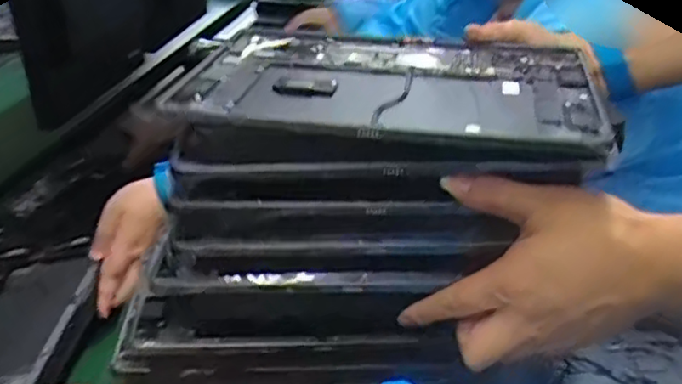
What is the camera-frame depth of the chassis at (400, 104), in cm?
43.4
